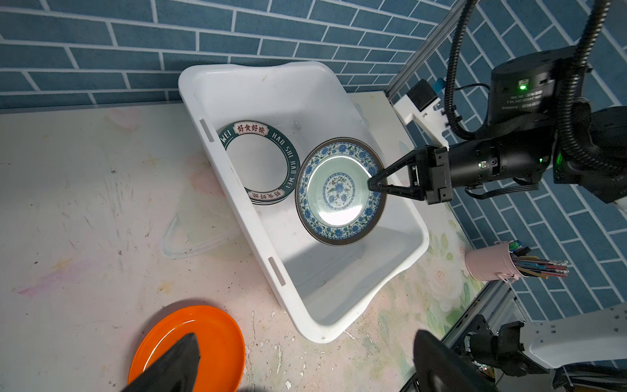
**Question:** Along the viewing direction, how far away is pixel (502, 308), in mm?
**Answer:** 677 mm

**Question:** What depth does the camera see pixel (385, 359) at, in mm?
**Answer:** 462 mm

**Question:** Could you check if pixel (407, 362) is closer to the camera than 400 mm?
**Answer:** No

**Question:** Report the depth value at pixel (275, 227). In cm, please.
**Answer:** 45.5 cm

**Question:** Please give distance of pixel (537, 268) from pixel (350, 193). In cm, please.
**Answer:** 60.0 cm

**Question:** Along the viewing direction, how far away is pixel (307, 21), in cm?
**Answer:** 46.3 cm

